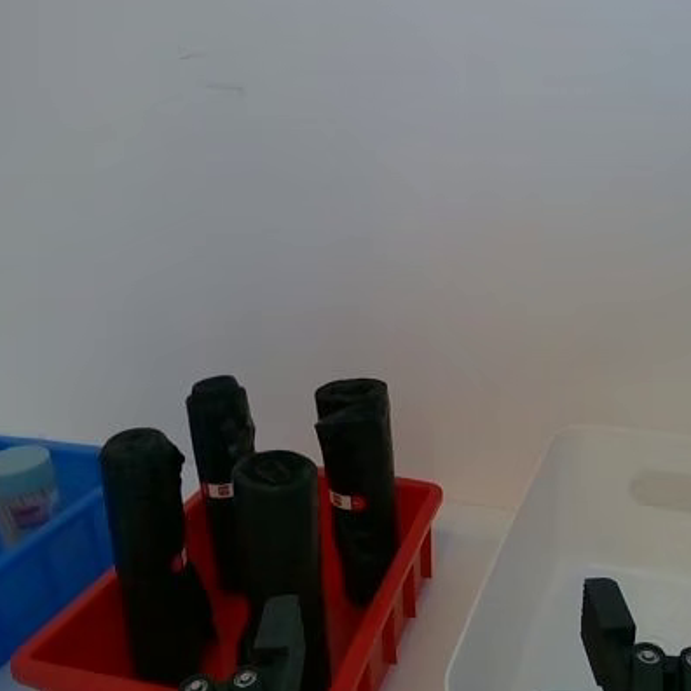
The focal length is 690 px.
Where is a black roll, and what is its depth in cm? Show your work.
Location: (168, 613)
Edges: (116, 564), (183, 551)
Size in the image = √((183 - 116)² + (564 - 551)²) = 68 px
Real size ≈ 3.6 cm
Distance = focal length × real size / size in the image = 690 × 3.6 / 68 = 36.5 cm
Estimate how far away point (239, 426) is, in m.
0.456
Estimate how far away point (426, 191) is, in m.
0.533
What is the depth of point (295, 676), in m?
0.150
